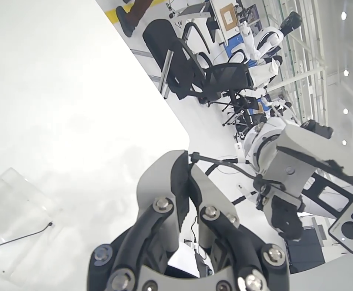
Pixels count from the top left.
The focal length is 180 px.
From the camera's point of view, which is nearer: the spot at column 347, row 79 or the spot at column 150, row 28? Closer: the spot at column 150, row 28
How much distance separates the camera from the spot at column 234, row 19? Looks like 2.25 m.
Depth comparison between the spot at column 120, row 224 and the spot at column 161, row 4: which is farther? The spot at column 161, row 4 sits farther back.
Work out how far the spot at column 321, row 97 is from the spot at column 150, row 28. ~6.15 m
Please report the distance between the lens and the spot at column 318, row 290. The spot at column 318, row 290 sits about 0.32 m away.
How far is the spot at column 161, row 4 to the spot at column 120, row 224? Just about 3.50 m.
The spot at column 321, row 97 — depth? Roughly 5.14 m.
